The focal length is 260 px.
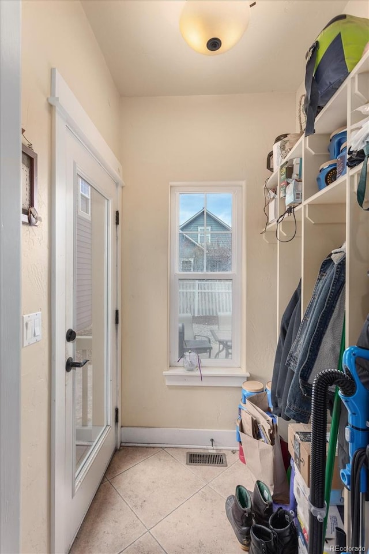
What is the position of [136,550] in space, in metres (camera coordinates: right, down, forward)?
(-0.24, 1.38, 1.30)

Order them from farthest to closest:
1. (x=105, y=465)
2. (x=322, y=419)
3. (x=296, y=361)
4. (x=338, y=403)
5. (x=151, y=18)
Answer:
(x=105, y=465)
(x=151, y=18)
(x=296, y=361)
(x=338, y=403)
(x=322, y=419)

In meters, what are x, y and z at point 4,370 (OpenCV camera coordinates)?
(-0.31, 0.16, 0.44)

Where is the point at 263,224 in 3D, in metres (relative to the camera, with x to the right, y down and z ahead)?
(0.65, -0.43, 2.12)

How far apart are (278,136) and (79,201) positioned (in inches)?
58.6

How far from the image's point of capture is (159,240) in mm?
2172

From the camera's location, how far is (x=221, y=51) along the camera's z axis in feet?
4.52

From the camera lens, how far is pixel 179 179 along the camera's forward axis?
85.0 inches

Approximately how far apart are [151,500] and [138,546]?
0.28 metres

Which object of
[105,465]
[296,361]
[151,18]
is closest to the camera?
[296,361]

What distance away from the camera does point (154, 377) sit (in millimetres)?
2160

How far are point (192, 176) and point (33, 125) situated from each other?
53.2 inches

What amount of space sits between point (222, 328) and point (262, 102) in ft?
6.24

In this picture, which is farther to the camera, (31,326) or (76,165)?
(76,165)

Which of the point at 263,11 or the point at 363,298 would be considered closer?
the point at 363,298

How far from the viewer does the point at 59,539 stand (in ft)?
3.78

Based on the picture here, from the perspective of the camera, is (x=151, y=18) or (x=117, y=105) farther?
(x=117, y=105)

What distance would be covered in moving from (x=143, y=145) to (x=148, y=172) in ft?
0.76

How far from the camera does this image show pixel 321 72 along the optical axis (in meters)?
1.06

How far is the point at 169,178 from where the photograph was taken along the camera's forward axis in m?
2.16

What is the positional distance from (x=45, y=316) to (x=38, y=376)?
24 cm

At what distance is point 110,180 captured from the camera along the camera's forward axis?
1.95 meters

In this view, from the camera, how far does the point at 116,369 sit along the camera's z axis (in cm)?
208
